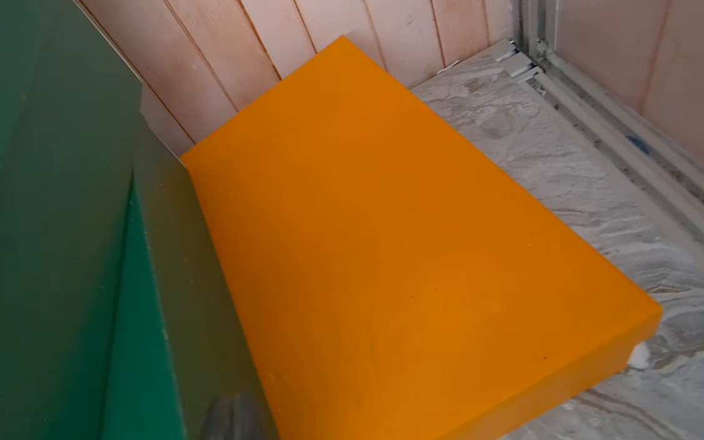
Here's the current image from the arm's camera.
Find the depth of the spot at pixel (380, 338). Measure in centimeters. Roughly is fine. 31
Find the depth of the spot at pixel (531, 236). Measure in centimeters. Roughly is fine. 31
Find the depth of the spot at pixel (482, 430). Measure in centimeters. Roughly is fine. 30
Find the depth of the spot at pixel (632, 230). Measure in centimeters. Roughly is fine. 42
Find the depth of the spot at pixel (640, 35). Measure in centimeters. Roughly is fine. 46
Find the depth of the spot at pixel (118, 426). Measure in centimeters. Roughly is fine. 18
